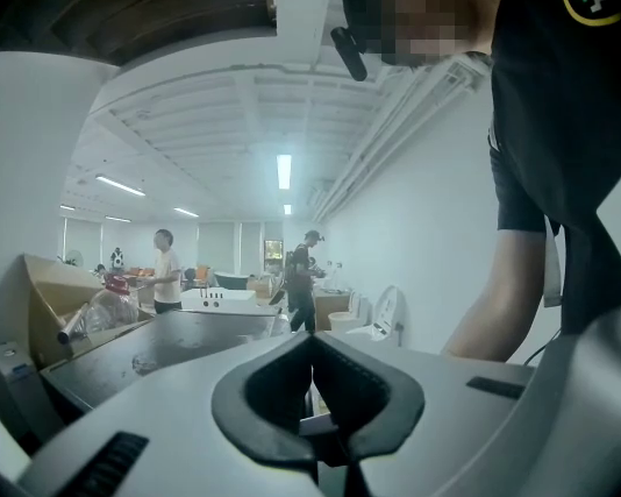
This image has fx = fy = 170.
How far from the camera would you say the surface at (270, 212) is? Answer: The depth is 473 cm.
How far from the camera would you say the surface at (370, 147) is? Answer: The depth is 183 cm.
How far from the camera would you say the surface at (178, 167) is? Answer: The depth is 251 cm.
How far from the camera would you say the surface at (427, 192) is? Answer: The depth is 150 cm.
